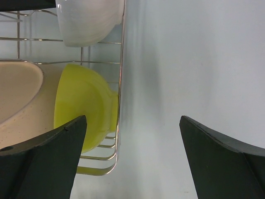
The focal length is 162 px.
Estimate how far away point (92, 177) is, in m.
0.29
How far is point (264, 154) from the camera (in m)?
0.06
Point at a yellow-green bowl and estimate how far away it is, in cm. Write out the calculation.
Location: (83, 111)
Edges: (55, 104), (117, 114)
Apparent size = sqrt((117 - 55)**2 + (114 - 104)**2) = 63 px
True size ~ 7.0 cm
Distance from the camera = focal length * true size / apparent size = 162 * 7.0 / 63 = 18.0 cm
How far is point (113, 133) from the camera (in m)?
0.28
